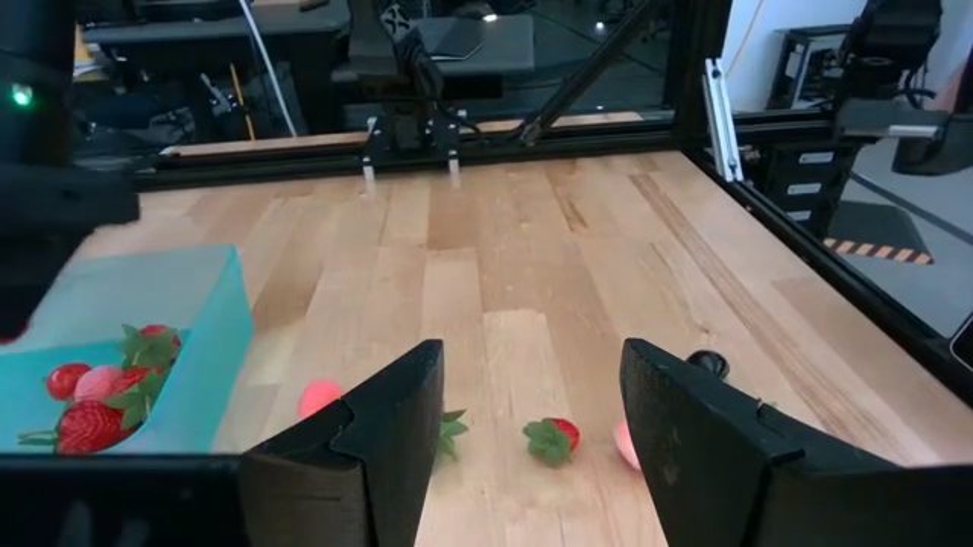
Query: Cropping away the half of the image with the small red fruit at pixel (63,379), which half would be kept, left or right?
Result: right
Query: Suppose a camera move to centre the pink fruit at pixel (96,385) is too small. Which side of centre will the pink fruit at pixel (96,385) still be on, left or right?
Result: left
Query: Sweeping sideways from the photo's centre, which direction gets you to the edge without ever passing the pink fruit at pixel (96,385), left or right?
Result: right
